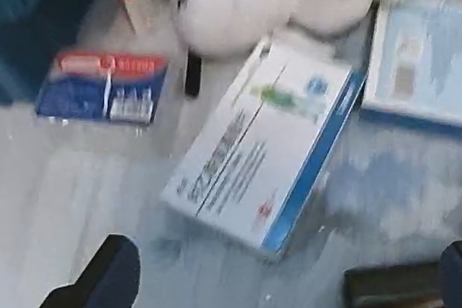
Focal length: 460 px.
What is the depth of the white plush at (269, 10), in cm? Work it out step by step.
Real size ≈ 12.0 cm
Endpoints: (171, 10), (368, 10)
Size in pixels = 368 - 171 = 197 px
Depth = focal length · real size / size in pixels = 460 · 12.0 / 197 = 28.0 cm
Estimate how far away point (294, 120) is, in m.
0.251
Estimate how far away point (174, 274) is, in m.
0.223
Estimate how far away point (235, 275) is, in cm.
22.3
